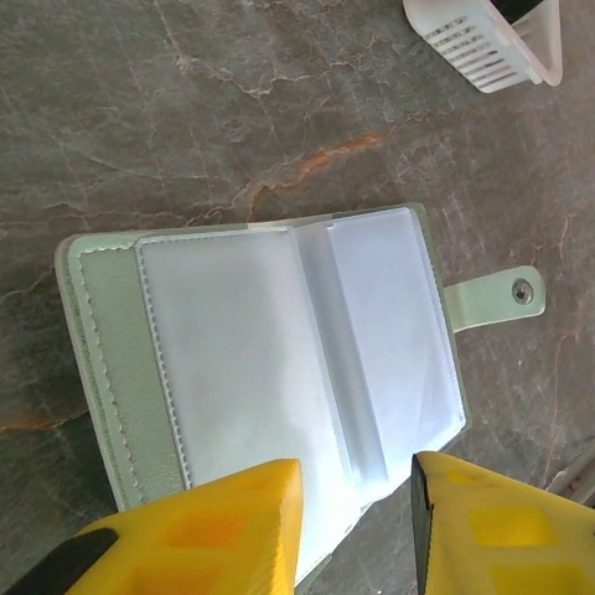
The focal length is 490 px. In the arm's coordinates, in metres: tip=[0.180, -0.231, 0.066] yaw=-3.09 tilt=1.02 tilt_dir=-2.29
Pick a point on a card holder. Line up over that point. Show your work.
Card holder: pixel (246, 360)
Going straight down, the gripper lands at: (225, 461)
Offset right in the picture ≈ 0.006 m
Offset up in the picture ≈ 0.027 m
Picture right, in the arm's axes = (cos(yaw), sin(yaw)) = (cos(-3.09), sin(-3.09)) = (-0.999, -0.052)
Picture up, in the arm's axes = (-sin(yaw), cos(yaw)) = (0.052, -0.999)
Move = offset right × picture right + offset up × picture up = 0.006 × (-0.999, -0.052) + 0.027 × (0.052, -0.999) = (-0.005, -0.027) m
Goal = tip + move = (0.180, -0.231) + (-0.005, -0.027) = (0.175, -0.258) m
Length of the move = √((-0.005)² + (-0.027)²) = 0.027 m
Lined up to begin with (within 0.02 m)? 0.027 ≥ 0.02, so no
